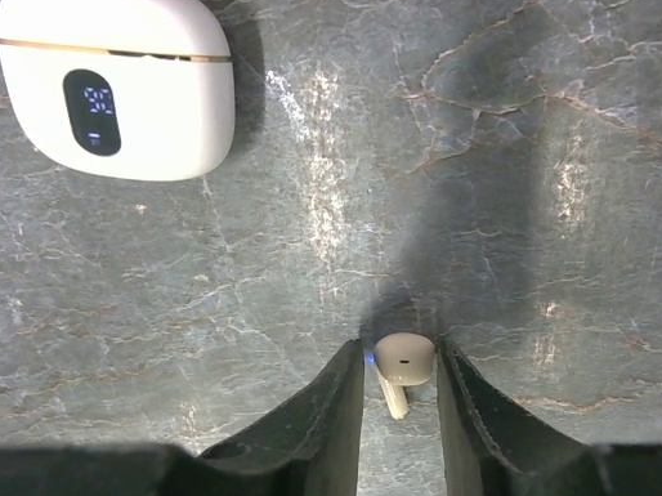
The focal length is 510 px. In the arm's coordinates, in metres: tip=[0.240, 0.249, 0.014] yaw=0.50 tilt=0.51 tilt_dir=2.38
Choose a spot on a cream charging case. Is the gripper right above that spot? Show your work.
Cream charging case: pixel (116, 62)
Where the gripper would land: (400, 353)
Gap right in the image ≈ -0.058 m
Gap up in the image ≈ 0.078 m
Image right, in the arm's axes = (cos(yaw), sin(yaw)) = (cos(0.50), sin(0.50)) = (0.878, 0.479)
Image up, in the arm's axes = (-sin(yaw), cos(yaw)) = (-0.479, 0.878)
Move = gap right × image right + gap up × image up = -0.058 × (0.878, 0.479) + 0.078 × (-0.479, 0.878) = (-0.088, 0.041) m
Target = tip + move = (0.240, 0.249) + (-0.088, 0.041) = (0.152, 0.290) m
Length of the move = √((-0.088)² + 0.041²) = 0.097 m
Lined up (within 0.02 m)? 0.097 ≥ 0.02, so no
